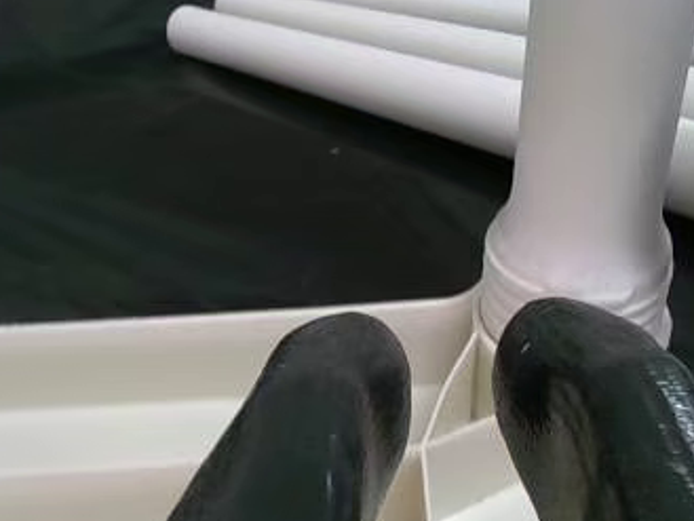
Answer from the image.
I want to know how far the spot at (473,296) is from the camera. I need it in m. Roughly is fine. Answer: Approx. 0.26 m.
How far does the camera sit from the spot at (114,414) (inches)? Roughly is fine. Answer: Approx. 10 in.
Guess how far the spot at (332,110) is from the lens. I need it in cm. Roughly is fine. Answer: Approx. 42 cm.
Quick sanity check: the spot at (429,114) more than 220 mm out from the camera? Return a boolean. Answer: True
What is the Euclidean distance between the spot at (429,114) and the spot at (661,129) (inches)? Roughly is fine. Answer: Approx. 7 in.
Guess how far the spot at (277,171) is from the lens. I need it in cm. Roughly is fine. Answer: Approx. 38 cm.
